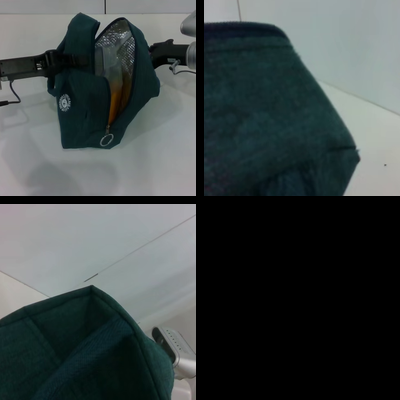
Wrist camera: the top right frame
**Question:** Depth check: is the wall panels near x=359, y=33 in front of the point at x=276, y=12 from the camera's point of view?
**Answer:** Yep.

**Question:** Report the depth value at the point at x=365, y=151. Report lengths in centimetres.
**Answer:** It's roughly 34.7 cm from the lens.

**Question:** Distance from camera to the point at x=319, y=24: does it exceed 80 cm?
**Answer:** Nope.

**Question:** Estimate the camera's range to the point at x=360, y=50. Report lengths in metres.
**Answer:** I'd say 0.397 m.

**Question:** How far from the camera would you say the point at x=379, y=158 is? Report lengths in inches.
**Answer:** Somewhere near 13.3 in.

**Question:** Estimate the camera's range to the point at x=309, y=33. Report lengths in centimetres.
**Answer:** It's roughly 45.1 cm from the lens.

